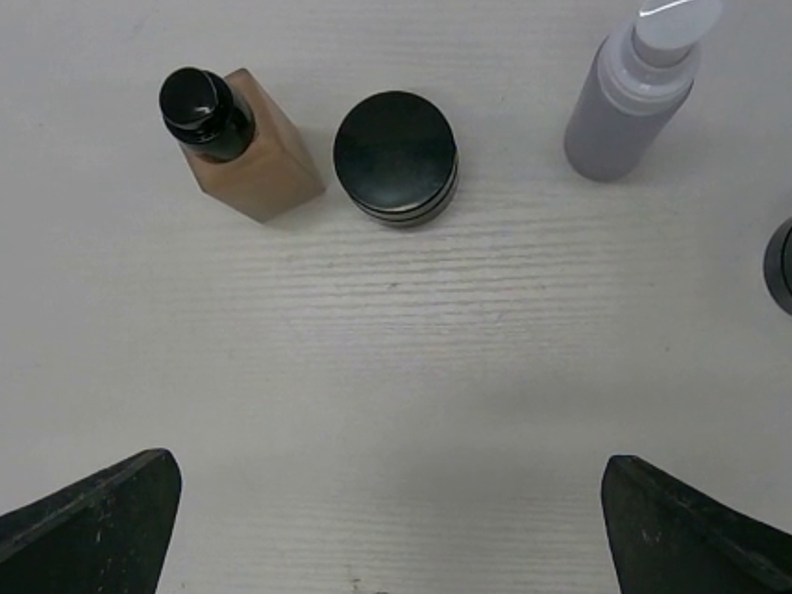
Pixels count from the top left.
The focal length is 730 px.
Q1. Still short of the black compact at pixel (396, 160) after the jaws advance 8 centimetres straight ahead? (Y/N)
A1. Y

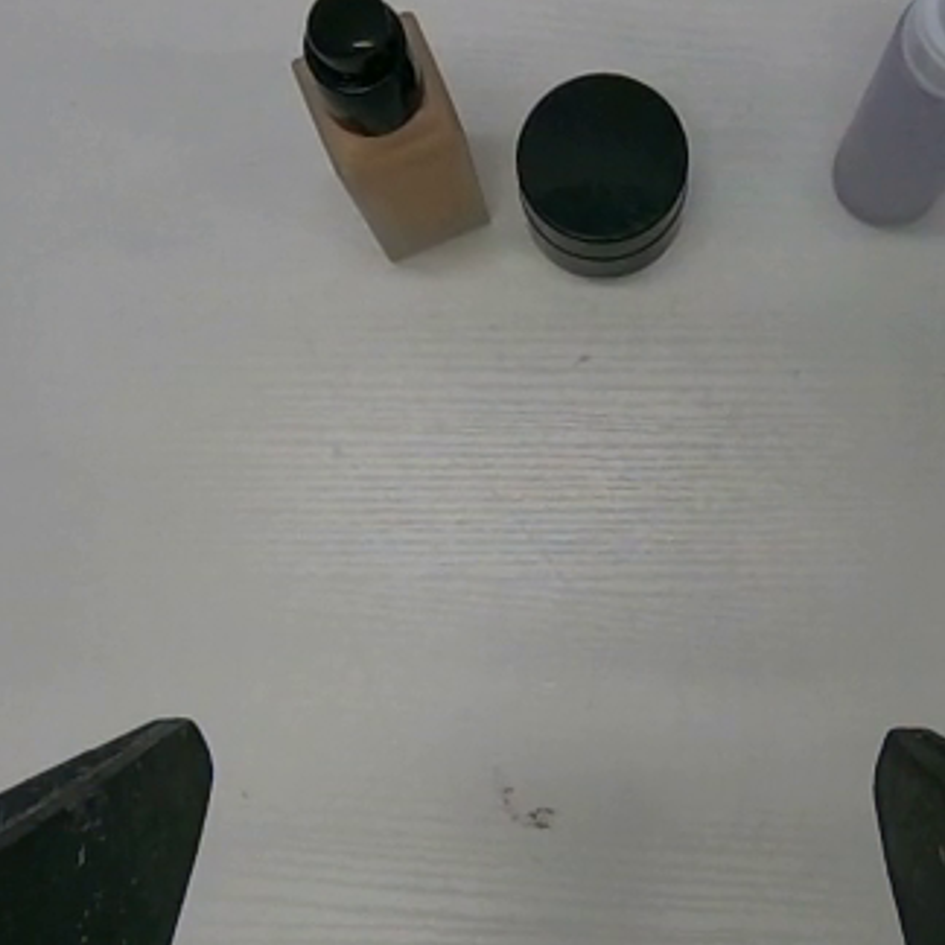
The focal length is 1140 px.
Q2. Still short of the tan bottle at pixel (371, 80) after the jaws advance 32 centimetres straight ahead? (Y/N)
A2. N

